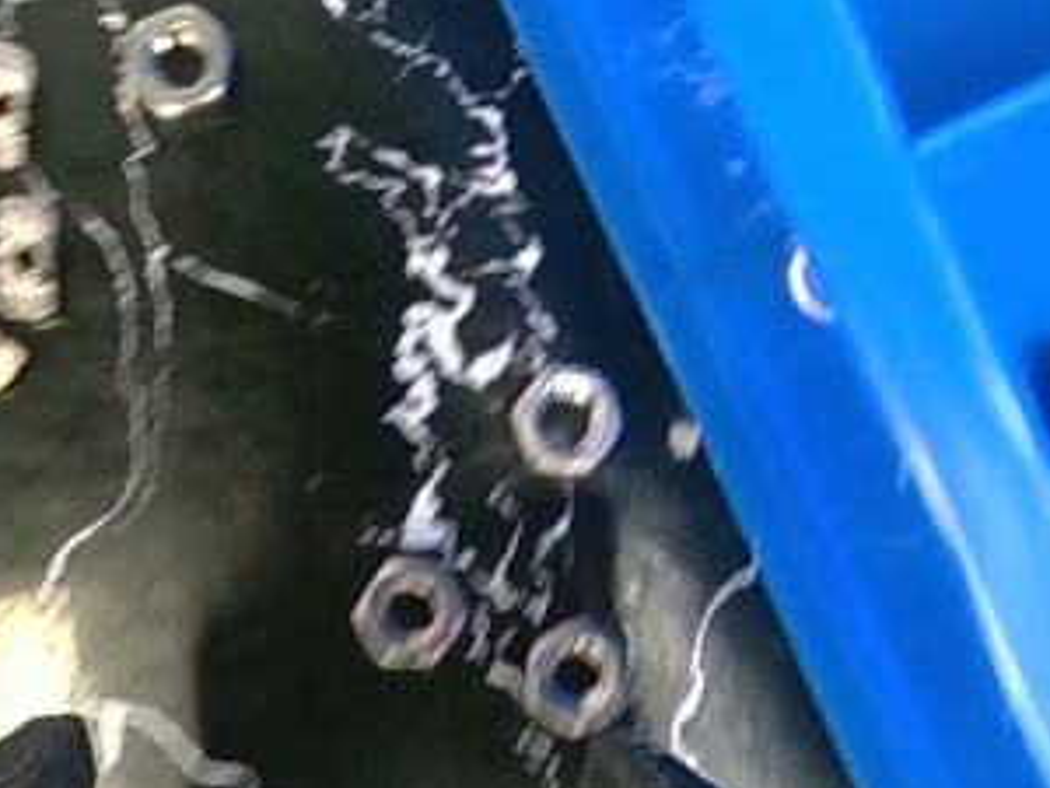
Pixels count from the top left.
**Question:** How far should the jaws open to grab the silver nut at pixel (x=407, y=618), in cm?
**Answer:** 1.3 centimeters

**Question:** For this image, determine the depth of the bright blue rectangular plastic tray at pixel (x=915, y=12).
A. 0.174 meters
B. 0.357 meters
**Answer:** A

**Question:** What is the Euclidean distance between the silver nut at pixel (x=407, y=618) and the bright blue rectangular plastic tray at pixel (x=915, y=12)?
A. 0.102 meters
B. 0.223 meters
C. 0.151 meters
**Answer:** A

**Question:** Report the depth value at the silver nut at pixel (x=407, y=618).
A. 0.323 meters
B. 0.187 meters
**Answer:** B

